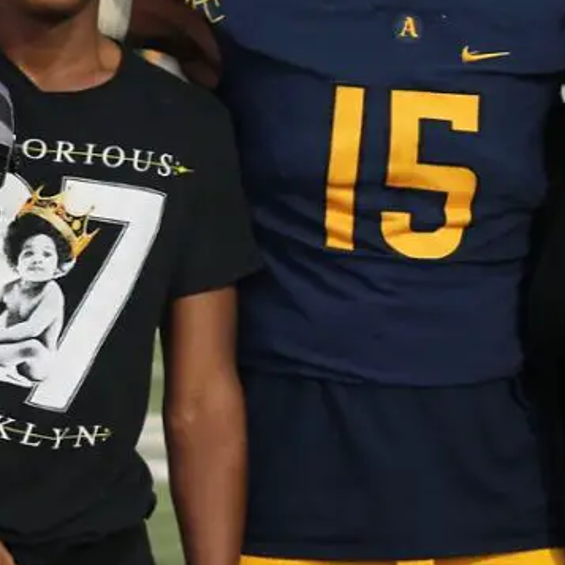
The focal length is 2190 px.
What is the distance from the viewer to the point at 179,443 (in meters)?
3.00

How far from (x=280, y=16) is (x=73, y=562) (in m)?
0.88

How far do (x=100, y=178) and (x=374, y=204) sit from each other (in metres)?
0.50

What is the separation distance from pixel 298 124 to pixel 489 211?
1.01 ft

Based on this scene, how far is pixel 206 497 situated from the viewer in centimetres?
298

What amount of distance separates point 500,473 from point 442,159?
46 centimetres

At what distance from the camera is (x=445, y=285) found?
3.18 metres

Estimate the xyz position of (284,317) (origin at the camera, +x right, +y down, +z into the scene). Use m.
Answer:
(0.00, 0.05, 3.18)

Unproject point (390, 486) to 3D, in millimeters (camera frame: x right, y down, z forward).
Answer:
(155, 293, 3158)

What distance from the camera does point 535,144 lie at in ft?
10.7

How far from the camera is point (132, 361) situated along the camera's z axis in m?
2.87

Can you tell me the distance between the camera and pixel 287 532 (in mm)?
3165

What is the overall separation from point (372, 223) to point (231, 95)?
29cm

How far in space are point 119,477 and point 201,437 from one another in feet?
0.53

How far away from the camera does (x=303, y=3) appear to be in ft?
10.5

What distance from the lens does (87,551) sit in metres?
2.83

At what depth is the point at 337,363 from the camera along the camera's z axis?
3161 millimetres

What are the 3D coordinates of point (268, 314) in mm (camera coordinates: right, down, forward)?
(-21, 46, 3185)
